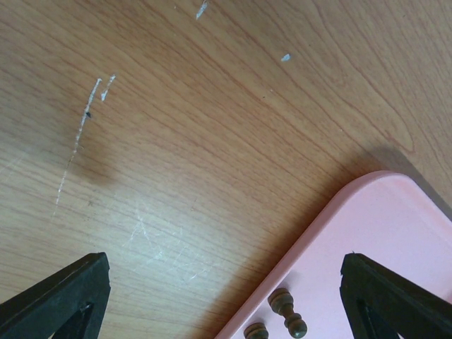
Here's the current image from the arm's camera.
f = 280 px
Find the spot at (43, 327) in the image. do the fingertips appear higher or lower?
Higher
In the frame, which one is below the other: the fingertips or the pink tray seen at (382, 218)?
The fingertips
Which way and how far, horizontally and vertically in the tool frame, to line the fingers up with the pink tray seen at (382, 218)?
Right by 0.104 m, down by 0.034 m
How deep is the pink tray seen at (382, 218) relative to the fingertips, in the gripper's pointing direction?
0.080 m
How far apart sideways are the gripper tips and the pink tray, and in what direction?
Right by 0.104 m
